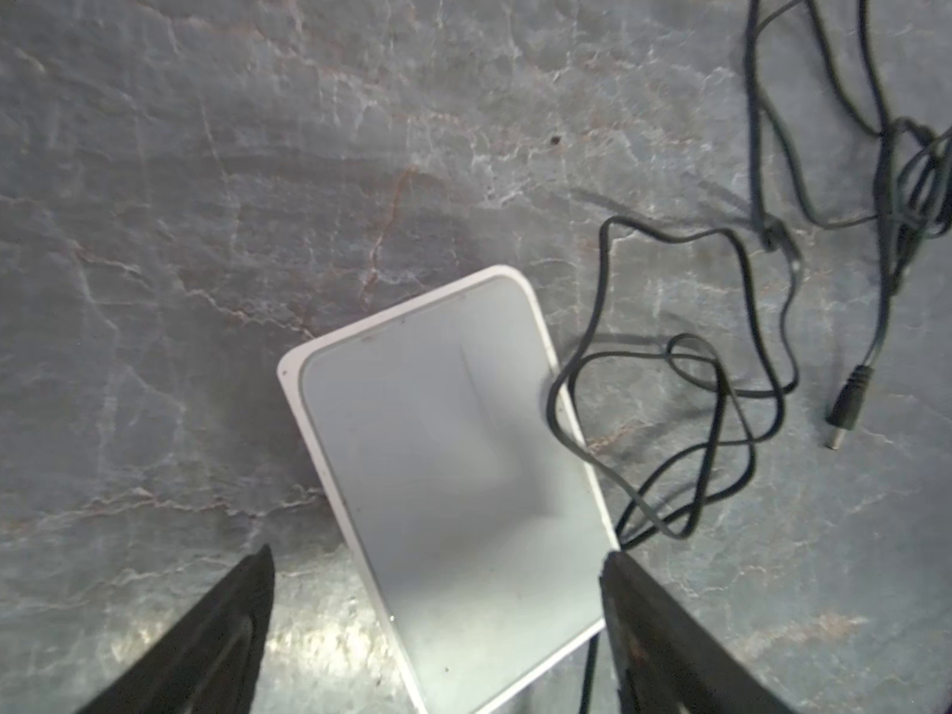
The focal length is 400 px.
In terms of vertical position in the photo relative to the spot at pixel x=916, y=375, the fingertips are further down.
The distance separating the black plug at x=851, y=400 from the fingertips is 199 millimeters.
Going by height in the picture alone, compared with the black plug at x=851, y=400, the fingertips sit lower.
